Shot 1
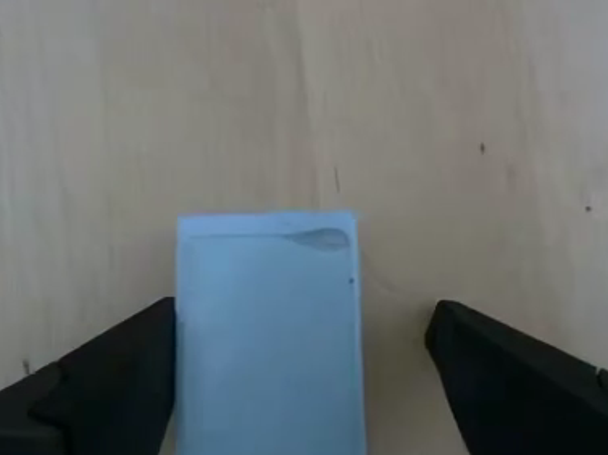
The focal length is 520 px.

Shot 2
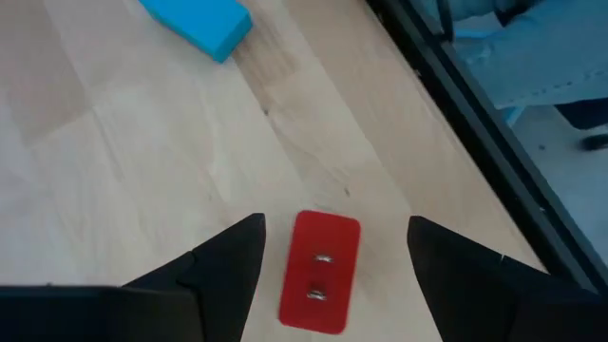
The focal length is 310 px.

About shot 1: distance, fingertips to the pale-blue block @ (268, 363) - 2.0 centimeters
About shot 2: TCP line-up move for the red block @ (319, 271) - 0.5 centimeters left and 2.2 centimeters down
